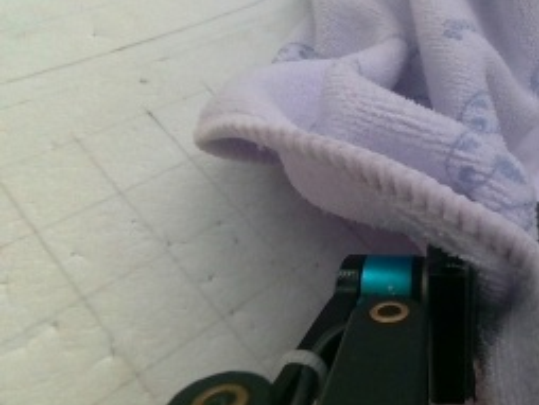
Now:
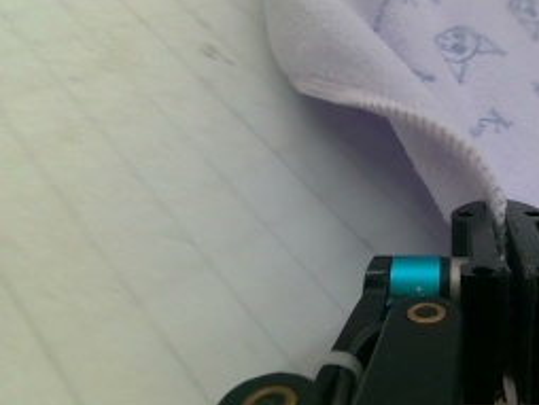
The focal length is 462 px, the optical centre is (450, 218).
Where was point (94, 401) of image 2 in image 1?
out of view
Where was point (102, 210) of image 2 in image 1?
out of view
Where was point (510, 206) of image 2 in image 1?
moved
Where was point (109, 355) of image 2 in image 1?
out of view
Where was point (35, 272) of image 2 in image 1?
out of view
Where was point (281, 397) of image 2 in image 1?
on the gripper
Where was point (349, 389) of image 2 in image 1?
on the gripper
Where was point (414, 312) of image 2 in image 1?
on the gripper
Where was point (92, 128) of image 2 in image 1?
hidden
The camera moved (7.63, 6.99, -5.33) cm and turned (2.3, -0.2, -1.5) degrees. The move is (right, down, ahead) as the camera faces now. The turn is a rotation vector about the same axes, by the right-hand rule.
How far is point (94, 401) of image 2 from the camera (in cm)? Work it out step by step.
In image 1: out of view, so can't triangulate
Depth ~ 10.6 cm
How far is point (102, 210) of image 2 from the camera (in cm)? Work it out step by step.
In image 1: out of view, so can't triangulate
Depth ~ 13.6 cm
